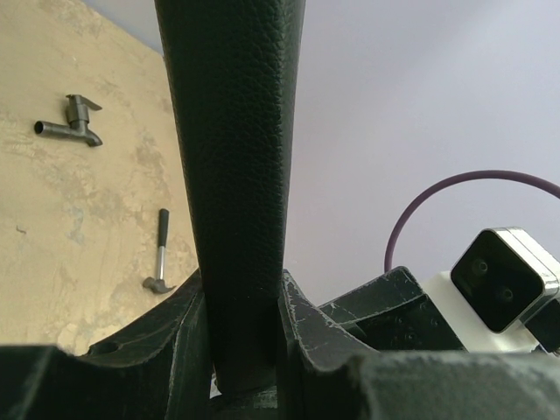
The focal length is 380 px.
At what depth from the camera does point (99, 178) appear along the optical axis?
584mm

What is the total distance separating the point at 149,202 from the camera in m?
0.680

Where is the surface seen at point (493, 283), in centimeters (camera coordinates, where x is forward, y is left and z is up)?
(19.2, -10.8, -3.7)

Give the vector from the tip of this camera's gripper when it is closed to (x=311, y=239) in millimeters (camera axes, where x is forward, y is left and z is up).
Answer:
(631, -78, -35)

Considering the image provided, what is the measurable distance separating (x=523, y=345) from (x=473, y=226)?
1.759ft

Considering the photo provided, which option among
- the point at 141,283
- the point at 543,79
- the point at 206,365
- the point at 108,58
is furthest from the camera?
the point at 108,58

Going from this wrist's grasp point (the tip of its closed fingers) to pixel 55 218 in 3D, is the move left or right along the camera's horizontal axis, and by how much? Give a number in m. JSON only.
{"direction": "left", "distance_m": 0.286}

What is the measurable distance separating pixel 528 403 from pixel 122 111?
76.1 centimetres

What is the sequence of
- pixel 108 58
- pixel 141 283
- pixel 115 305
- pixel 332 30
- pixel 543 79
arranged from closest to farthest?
pixel 115 305 → pixel 141 283 → pixel 543 79 → pixel 108 58 → pixel 332 30

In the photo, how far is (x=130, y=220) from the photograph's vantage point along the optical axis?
61.9 cm

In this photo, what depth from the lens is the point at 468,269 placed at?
0.671 feet

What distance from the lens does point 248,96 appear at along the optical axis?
0.075m

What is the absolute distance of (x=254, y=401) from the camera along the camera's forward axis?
0.454 ft

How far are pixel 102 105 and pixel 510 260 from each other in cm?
65.9

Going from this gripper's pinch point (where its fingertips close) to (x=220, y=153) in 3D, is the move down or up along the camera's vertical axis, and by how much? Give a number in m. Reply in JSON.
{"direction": "up", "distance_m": 0.038}

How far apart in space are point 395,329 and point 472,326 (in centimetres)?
3.9

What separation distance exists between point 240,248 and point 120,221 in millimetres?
560

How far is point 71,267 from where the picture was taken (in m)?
0.485

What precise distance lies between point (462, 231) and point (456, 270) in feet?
1.721

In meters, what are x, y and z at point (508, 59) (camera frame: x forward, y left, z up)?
(0.670, -0.401, 0.263)

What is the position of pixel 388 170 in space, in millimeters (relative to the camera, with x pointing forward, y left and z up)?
(733, -208, 77)

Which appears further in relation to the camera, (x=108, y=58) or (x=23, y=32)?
(x=108, y=58)

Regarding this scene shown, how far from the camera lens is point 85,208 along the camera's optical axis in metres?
0.538

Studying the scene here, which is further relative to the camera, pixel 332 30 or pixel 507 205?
pixel 332 30

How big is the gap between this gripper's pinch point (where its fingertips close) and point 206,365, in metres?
0.046

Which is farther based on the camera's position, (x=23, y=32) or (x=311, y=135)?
(x=311, y=135)

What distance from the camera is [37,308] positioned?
0.425 meters
